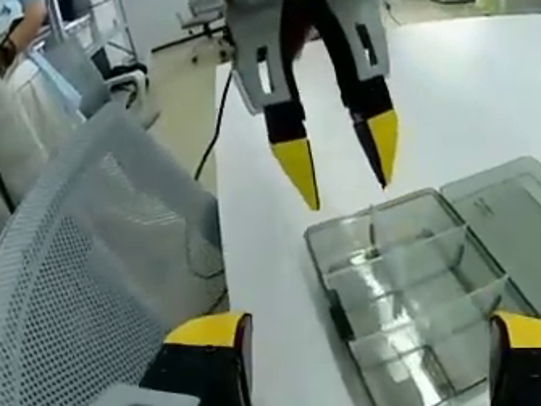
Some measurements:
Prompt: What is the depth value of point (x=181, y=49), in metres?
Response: About 4.259m.

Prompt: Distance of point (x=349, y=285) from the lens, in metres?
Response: About 0.230m.

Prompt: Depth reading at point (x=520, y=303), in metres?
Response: About 0.172m.

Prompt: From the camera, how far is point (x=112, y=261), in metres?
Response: About 0.262m.

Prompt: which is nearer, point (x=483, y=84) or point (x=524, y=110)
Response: Point (x=524, y=110).

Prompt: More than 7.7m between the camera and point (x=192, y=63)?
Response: No.

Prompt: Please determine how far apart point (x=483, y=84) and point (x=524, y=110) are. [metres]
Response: About 0.102m.

